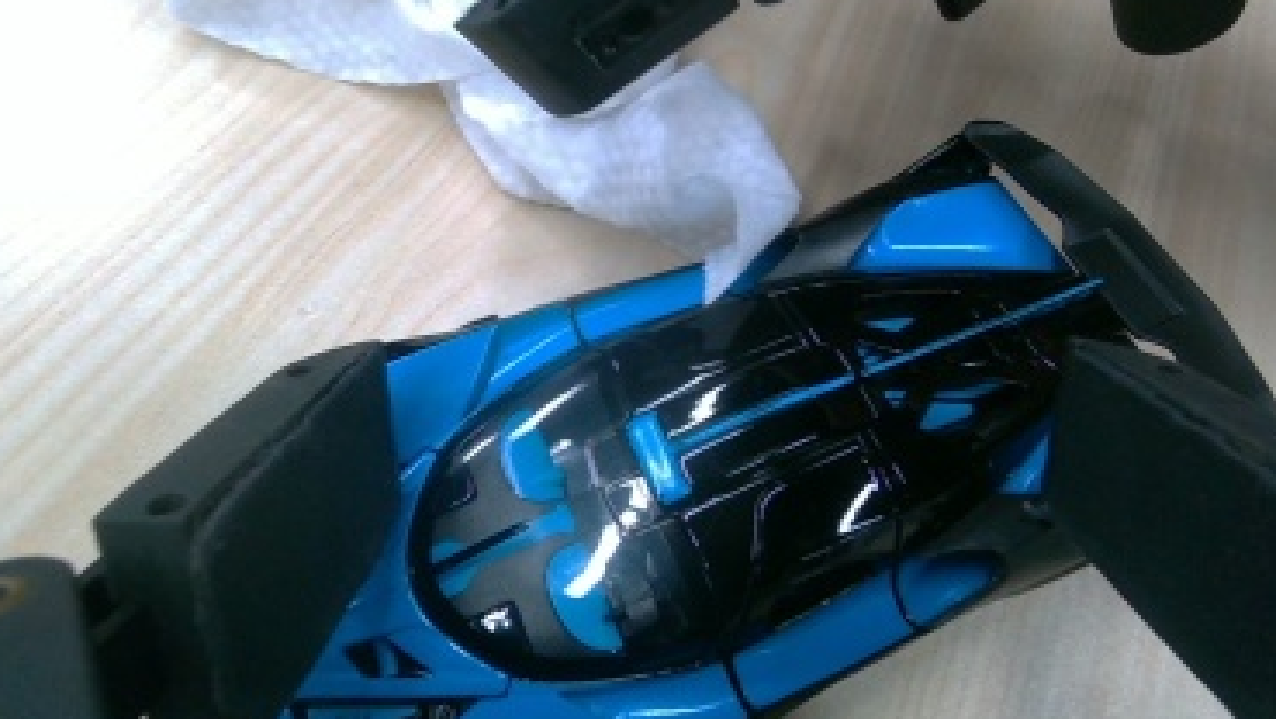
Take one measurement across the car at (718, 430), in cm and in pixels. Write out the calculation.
True span ≈ 6.1 cm
Edges: (660, 276), (816, 690)
Apparent span = √((816 − 660)² + (690 − 276)²) = 442 px
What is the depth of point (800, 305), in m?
0.106
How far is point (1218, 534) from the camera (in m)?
0.065
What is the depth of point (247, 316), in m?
0.132
